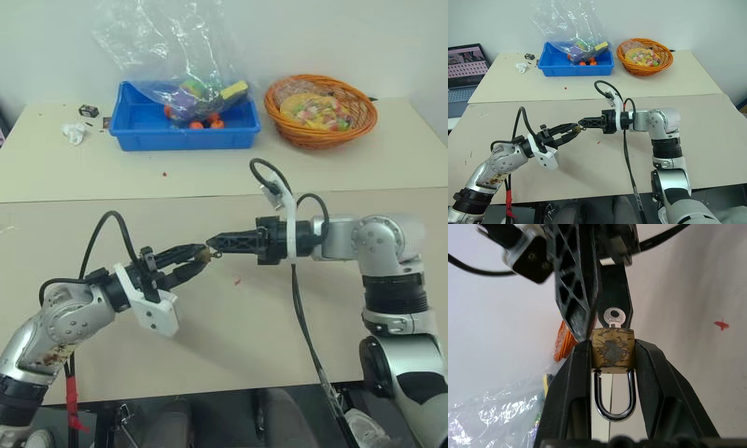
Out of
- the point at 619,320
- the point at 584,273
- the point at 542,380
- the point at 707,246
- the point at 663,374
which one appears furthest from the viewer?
the point at 542,380

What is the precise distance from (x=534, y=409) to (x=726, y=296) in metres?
0.473

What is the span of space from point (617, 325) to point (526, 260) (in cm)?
10.0

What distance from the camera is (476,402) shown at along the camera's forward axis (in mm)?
494

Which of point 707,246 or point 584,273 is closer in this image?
point 584,273

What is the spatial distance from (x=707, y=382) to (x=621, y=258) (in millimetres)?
127

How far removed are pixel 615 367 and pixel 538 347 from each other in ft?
2.056

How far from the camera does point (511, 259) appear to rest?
15.0cm

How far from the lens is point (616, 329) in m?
0.096

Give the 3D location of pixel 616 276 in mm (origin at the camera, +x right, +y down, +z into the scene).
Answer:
(13, -42, 127)

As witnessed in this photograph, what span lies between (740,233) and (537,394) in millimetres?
513

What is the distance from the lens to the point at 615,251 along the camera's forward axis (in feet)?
0.404

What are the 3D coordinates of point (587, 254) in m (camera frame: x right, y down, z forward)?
(-0.005, -0.043, 0.093)

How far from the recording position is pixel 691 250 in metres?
0.230

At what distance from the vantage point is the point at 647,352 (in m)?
0.079

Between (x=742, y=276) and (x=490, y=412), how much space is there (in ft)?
1.884

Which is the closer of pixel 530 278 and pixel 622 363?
pixel 622 363

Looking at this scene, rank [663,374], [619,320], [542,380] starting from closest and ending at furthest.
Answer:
[663,374] → [619,320] → [542,380]

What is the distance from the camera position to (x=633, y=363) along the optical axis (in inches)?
3.60

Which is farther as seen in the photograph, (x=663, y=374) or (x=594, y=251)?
(x=594, y=251)

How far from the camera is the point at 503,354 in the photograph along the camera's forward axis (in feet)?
2.020

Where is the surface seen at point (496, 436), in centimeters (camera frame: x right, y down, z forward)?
(-24.8, 24.6, 44.6)

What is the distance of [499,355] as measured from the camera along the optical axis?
60.9 cm
